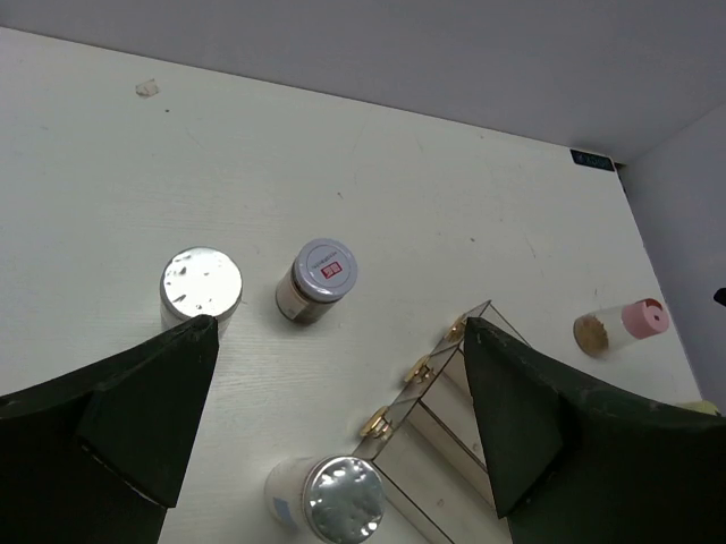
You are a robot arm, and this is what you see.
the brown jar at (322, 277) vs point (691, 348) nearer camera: brown jar at (322, 277)
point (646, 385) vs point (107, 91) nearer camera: point (107, 91)
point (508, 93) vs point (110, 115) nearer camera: point (110, 115)
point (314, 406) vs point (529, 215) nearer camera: point (314, 406)
